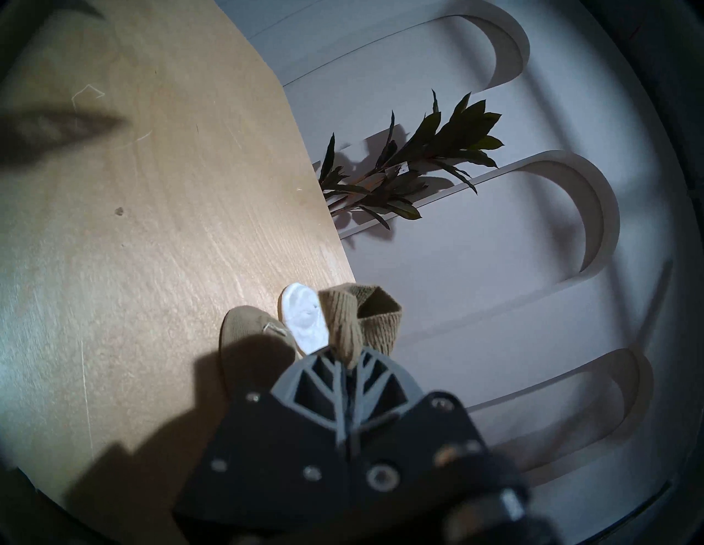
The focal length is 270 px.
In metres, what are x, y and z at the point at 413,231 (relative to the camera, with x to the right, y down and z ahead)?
(0.447, -0.270, 1.804)

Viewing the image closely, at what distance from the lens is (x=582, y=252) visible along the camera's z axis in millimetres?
1558

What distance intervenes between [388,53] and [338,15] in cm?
45.7

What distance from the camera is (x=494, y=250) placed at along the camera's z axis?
1689 millimetres

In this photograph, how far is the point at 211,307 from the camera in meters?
0.144

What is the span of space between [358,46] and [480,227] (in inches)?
62.85

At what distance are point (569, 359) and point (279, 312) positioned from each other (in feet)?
6.313

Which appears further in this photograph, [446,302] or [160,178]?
[446,302]

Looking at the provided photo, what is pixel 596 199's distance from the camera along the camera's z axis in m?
1.515

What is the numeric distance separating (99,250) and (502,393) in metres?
1.927

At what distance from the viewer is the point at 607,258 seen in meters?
1.384

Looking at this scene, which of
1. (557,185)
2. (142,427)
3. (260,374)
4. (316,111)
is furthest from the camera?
(316,111)

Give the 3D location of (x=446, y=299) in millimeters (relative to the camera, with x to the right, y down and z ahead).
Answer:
(661, 188, 1765)

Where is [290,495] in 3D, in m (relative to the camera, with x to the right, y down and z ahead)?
(-0.012, 0.047, 0.050)

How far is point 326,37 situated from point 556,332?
2.458 m

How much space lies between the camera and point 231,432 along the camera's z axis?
2.42 inches

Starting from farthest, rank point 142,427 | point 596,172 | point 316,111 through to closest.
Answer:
point 316,111 > point 596,172 > point 142,427

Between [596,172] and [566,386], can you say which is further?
[566,386]

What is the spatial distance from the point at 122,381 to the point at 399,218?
6.027 feet

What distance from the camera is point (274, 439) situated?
0.061 meters

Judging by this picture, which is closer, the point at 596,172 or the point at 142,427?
the point at 142,427

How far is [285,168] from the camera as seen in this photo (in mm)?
358

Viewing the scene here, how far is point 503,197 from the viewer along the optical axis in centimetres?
166.3
